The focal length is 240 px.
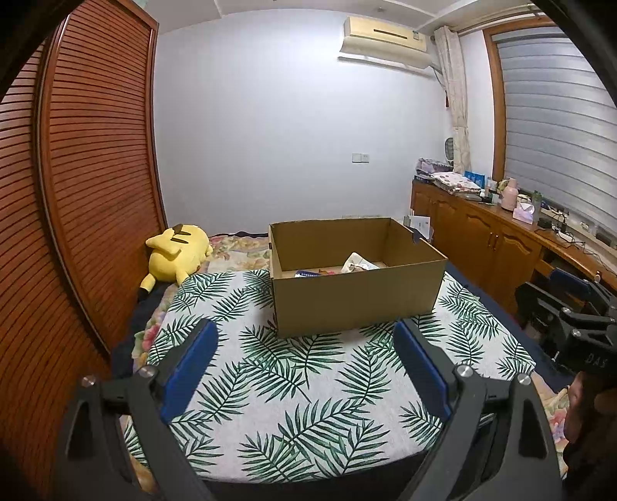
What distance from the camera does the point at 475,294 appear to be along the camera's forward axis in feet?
2.851

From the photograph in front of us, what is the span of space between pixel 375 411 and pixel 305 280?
202mm

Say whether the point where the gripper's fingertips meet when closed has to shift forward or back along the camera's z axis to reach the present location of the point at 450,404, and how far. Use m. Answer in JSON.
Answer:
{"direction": "back", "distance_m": 0.075}

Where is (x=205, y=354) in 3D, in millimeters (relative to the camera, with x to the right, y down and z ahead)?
(-48, 47, 99)

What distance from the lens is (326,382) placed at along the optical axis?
0.295m

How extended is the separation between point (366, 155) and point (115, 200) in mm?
1997

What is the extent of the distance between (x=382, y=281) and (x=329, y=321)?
0.104 meters

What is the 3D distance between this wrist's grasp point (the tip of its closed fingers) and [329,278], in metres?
0.193

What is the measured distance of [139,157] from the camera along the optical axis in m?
0.813

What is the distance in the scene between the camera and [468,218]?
56.91 inches

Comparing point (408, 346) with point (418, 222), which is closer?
point (408, 346)

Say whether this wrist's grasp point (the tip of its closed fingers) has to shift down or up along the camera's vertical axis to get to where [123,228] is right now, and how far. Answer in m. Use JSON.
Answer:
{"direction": "up", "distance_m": 0.143}

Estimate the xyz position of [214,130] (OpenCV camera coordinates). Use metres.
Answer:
(-0.784, -1.074, 1.718)

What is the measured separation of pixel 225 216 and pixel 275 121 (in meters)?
0.975

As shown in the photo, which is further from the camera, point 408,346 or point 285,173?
point 285,173

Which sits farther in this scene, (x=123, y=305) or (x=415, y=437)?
(x=123, y=305)

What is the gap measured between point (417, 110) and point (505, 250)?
62.50 inches

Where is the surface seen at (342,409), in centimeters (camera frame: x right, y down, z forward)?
(4.6, 19.6, 25.4)

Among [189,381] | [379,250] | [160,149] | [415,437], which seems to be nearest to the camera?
[189,381]

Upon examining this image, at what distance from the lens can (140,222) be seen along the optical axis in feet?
2.831

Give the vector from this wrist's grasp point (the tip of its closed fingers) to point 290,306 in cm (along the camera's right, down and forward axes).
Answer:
(-2.2, 3.8, 20.6)

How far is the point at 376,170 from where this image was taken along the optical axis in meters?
2.092

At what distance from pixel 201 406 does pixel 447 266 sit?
4.056 feet

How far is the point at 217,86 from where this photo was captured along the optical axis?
1.530 meters

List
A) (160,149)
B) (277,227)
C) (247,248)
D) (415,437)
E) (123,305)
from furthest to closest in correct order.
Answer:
(160,149)
(247,248)
(123,305)
(277,227)
(415,437)

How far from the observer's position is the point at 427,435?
0.656ft

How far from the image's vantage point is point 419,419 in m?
0.224
